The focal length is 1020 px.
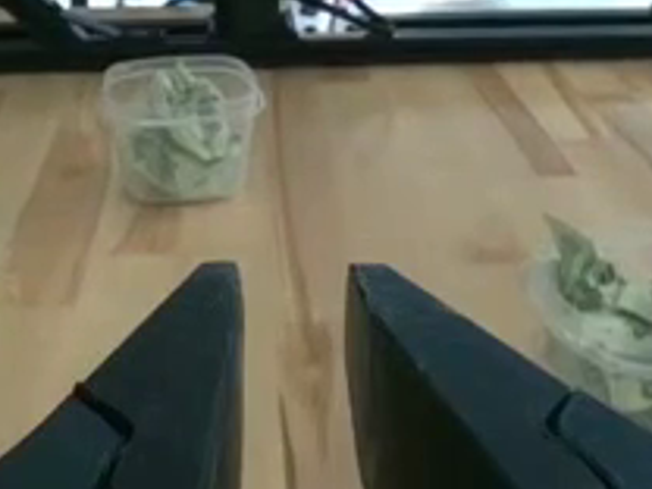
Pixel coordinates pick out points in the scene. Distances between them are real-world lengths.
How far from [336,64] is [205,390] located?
0.696 m

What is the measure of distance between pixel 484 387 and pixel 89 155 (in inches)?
21.52

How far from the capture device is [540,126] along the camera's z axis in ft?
2.142

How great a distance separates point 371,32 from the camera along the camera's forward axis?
768mm

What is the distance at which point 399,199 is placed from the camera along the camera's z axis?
55.6 cm

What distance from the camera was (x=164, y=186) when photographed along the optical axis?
1.766 feet

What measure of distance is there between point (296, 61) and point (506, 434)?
2.279 feet

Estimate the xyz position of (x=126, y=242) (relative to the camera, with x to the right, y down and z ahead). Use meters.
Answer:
(-0.100, -0.001, 0.505)

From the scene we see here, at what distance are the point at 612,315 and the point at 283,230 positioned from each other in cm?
19.3

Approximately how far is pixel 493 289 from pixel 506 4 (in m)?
0.423

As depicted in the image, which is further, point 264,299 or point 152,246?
point 152,246

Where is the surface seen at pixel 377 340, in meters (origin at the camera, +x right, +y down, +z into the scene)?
(0.004, 0.008, 0.095)

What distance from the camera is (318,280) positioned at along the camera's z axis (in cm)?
47.9

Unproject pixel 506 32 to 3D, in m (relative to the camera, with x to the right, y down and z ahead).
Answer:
(0.133, -0.160, 0.774)

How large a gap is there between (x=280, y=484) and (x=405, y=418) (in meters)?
0.277

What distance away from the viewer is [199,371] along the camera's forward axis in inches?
3.16

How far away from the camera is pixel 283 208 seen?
541 mm

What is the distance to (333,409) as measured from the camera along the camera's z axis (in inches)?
15.48

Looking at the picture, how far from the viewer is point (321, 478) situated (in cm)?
36.0
